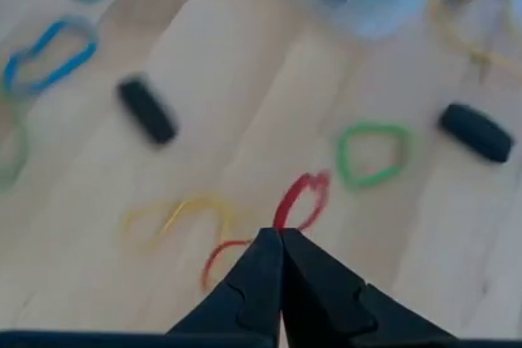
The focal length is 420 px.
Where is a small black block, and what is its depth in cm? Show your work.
Pixel: (467, 124)
Edge pixels: (445, 109), (508, 153)
Apparent size = √((508 - 445)² + (153 - 109)²) = 77 px
Real size ≈ 5.8 cm
Distance from the camera = focal length · real size / apparent size = 420 · 5.8 / 77 = 31.6 cm
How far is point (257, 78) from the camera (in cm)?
32.2
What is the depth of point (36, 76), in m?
0.296
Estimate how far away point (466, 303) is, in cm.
28.9
